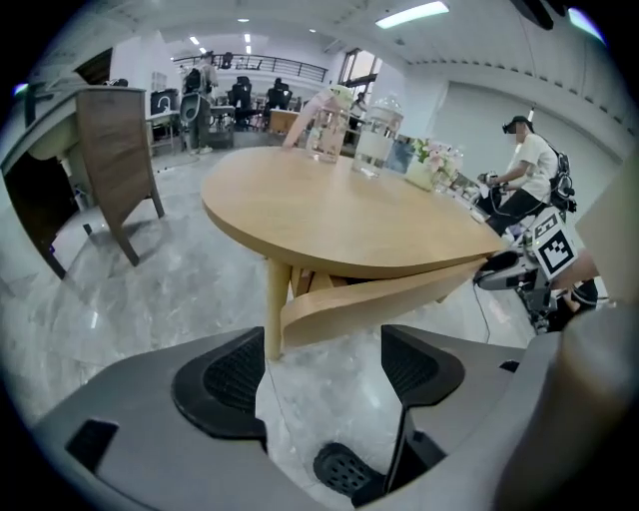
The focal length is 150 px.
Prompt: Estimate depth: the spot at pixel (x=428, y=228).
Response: 19.0 centimeters

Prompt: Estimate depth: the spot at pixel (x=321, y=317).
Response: 10.6 centimeters

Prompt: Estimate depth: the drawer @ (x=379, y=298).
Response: 11.5 centimeters

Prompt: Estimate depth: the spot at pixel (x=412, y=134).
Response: 246.2 centimeters

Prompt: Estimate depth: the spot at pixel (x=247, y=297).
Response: 51.0 centimeters

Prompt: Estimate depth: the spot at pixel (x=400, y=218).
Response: 18.5 centimeters

